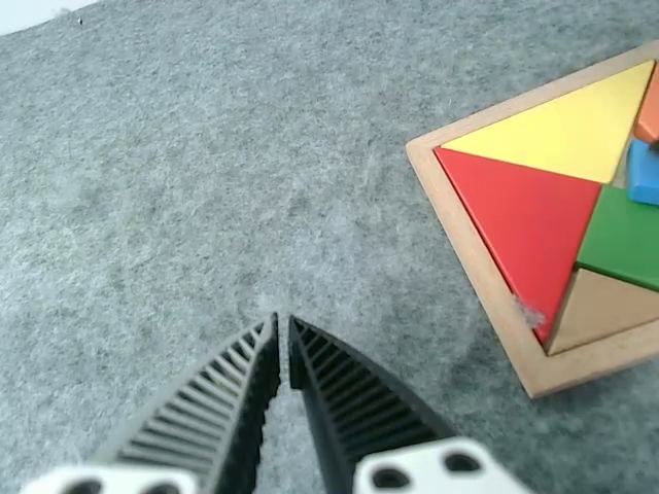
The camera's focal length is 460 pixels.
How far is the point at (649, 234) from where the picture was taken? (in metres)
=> 0.162
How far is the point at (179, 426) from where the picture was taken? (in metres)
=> 0.086
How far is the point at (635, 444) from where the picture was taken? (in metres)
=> 0.144
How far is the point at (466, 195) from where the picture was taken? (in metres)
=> 0.192
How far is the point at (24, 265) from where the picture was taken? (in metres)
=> 0.266
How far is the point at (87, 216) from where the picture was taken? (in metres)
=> 0.271
